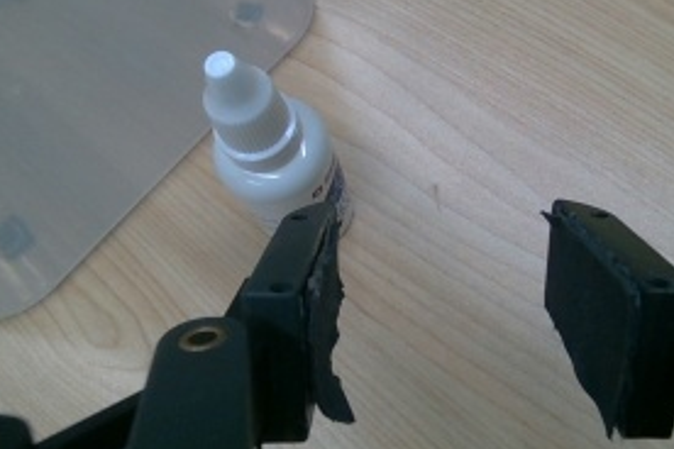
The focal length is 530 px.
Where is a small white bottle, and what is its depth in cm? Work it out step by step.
Location: (277, 162)
Edge pixels: (215, 164), (323, 126)
Size in the image = √((323 - 215)² + (164 - 126)²) = 114 px
Real size ≈ 2.8 cm
Distance = focal length × real size / size in the image = 530 × 2.8 / 114 = 13.0 cm
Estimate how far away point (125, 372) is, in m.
0.17
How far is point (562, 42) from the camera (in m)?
0.20
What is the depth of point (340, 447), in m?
0.15
